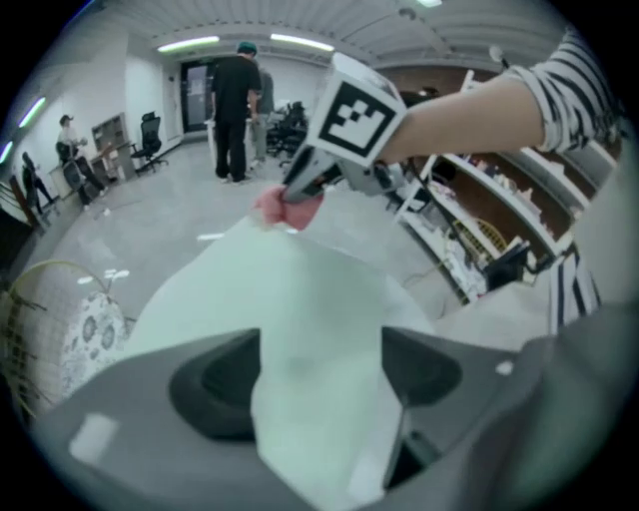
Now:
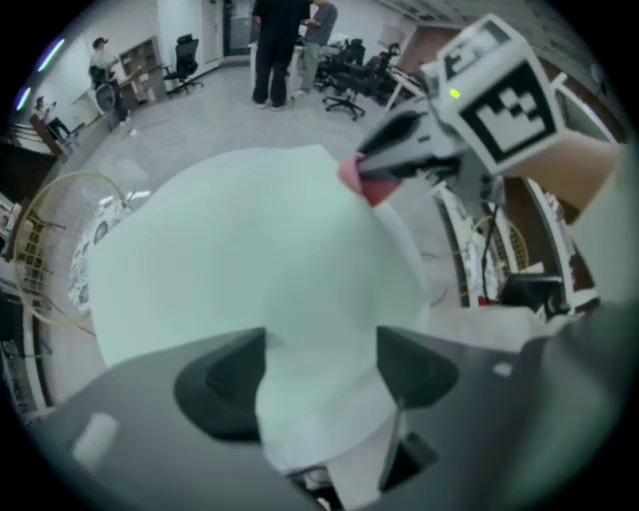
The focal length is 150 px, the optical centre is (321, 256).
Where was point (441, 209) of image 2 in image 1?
[409, 230]
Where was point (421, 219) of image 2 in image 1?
[395, 246]
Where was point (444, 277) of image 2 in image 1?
[438, 291]
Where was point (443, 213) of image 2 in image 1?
[412, 233]
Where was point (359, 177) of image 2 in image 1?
moved
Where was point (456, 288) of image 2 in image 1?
[453, 296]
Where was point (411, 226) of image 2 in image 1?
[389, 256]
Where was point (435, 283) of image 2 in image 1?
[431, 300]
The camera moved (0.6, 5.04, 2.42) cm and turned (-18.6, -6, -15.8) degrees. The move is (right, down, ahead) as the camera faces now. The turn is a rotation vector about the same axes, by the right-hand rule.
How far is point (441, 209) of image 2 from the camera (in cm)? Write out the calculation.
Same point in image 1: (409, 230)
Lens distortion: too large to triangulate
Depth ≈ 155.9 cm
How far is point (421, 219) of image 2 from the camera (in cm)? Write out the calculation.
Same point in image 1: (395, 246)
Lens distortion: too large to triangulate
Depth ≈ 136.6 cm
